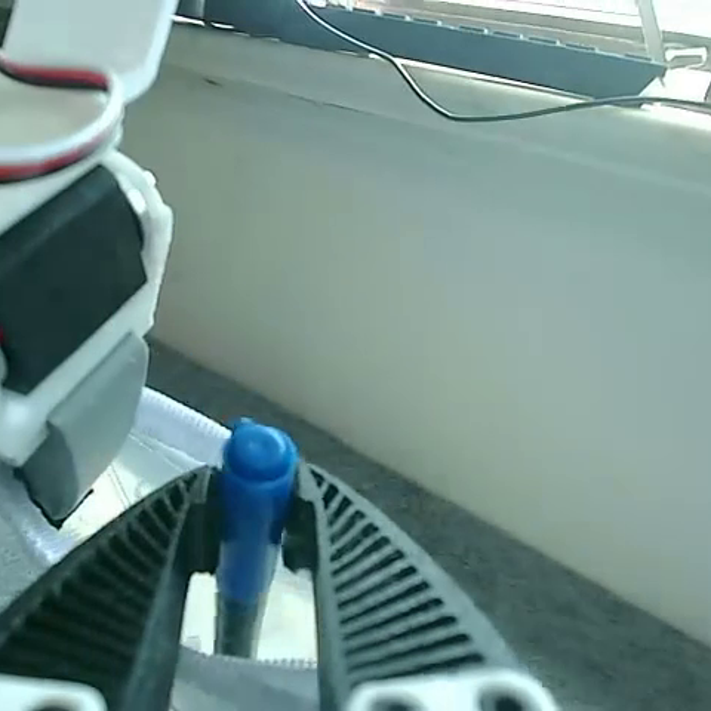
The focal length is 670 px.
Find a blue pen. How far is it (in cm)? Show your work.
Position in the image: (259, 458)
Edges: (221, 535), (279, 546)
Apparent size = sqrt((279 - 221)**2 + (546 - 535)**2) = 59 px
Real size ~ 1.1 cm
Distance from the camera = focal length * real size / apparent size = 670 * 1.1 / 59 = 12.5 cm
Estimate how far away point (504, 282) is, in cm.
41.2
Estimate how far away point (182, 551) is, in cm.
10.8
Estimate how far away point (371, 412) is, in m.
0.506
